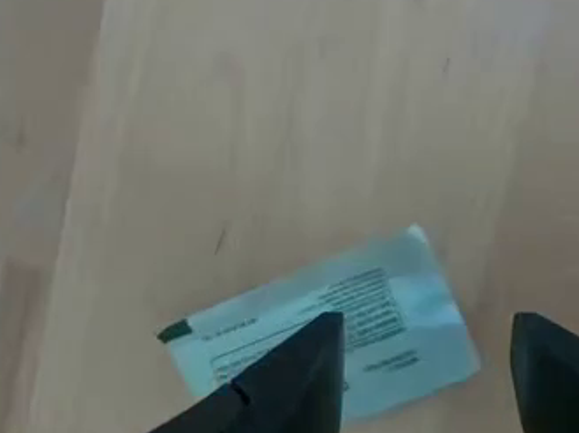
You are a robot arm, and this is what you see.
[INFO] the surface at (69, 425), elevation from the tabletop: 0.0 centimetres
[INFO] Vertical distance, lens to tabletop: 12.0 centimetres
